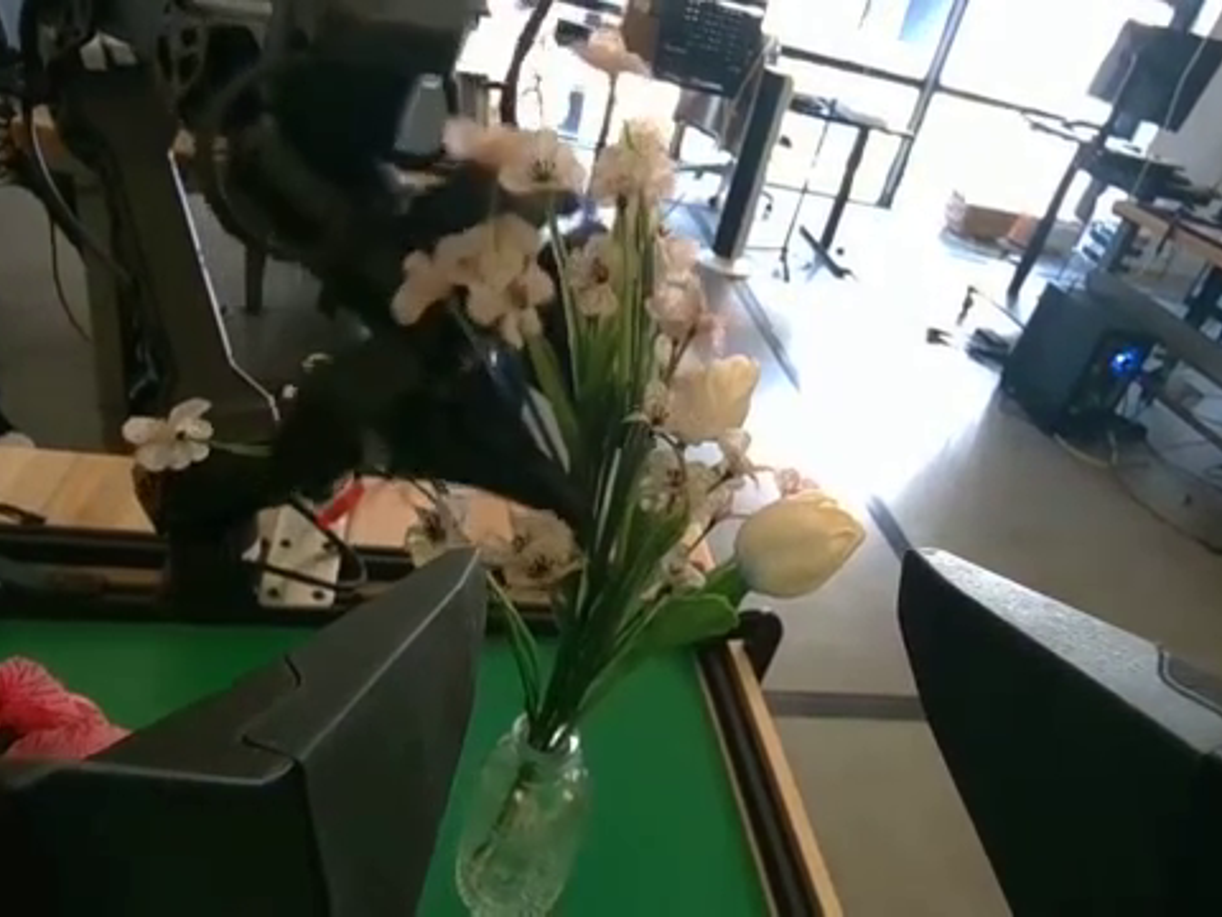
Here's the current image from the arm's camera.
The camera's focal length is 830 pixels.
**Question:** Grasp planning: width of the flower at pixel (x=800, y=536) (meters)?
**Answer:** That'd be about 0.041 m.

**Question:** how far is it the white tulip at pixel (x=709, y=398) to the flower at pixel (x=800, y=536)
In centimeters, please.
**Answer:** About 8.6 cm apart.

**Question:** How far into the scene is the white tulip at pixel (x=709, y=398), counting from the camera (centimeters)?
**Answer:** 33.9 cm or so.

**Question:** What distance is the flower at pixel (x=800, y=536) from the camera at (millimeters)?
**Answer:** The camera is 273 mm from the flower at pixel (x=800, y=536).

